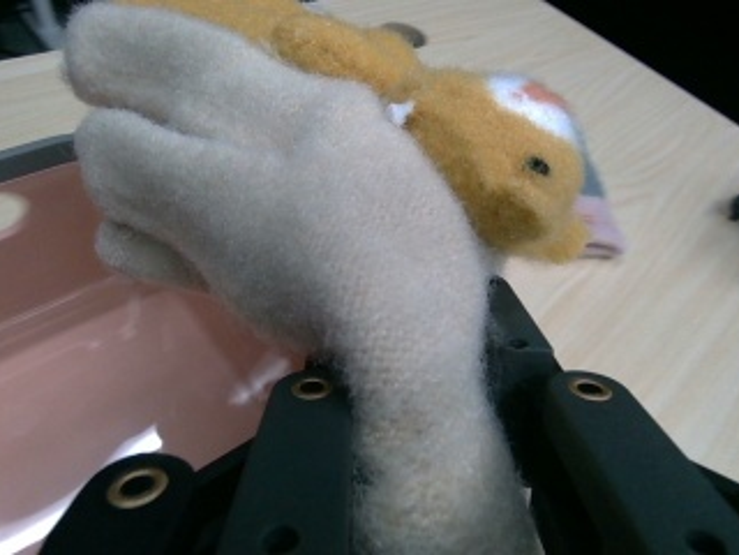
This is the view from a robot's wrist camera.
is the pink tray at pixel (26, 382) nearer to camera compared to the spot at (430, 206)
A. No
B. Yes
A.
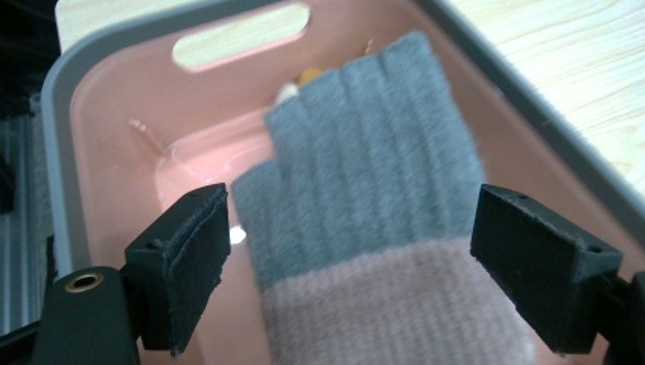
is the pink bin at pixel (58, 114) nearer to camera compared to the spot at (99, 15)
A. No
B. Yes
B.
